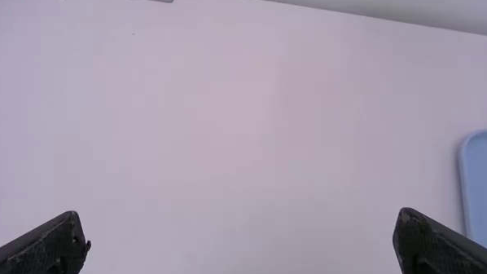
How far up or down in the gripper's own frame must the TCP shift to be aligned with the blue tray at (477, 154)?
You'd move 3.5 inches down.
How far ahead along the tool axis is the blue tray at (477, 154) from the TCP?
It's 6.9 inches.
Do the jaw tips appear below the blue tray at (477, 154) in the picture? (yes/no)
Yes.
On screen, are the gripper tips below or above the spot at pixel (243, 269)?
In the image, the gripper tips are above the spot at pixel (243, 269).
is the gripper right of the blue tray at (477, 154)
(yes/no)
no
